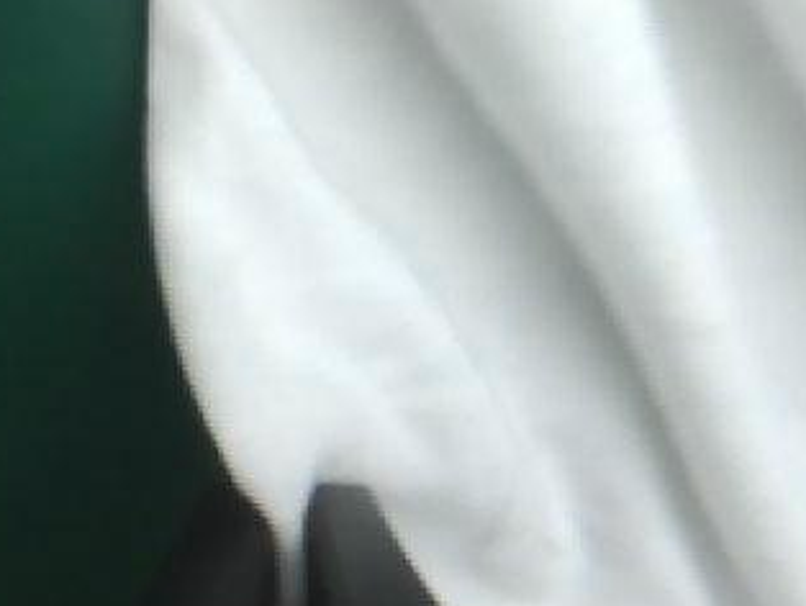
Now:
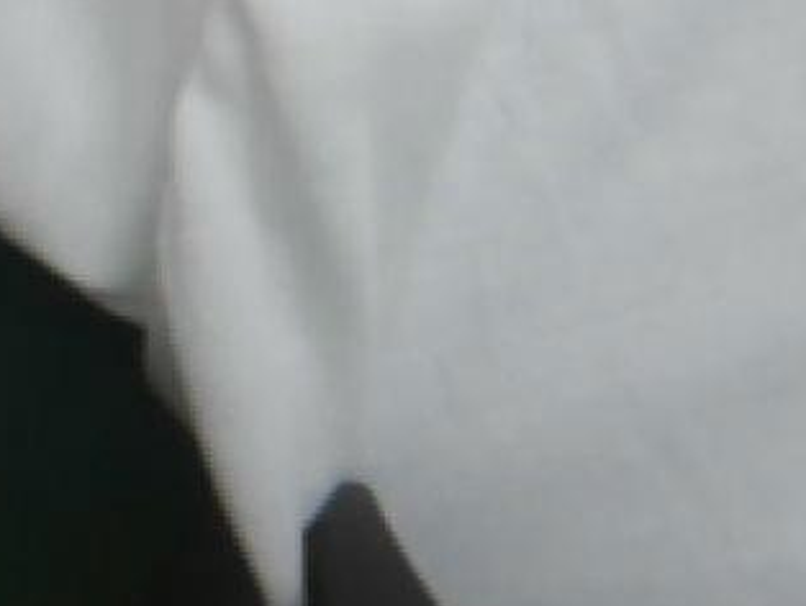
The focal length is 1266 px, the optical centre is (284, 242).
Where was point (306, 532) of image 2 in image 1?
on the gripper
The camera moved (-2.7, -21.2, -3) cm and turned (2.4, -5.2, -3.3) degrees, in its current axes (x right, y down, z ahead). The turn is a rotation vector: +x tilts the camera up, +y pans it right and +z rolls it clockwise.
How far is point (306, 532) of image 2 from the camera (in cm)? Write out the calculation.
Match in image 1: it moves with the camera, so can't triangulate
Depth by eye ≈ 10.5 cm
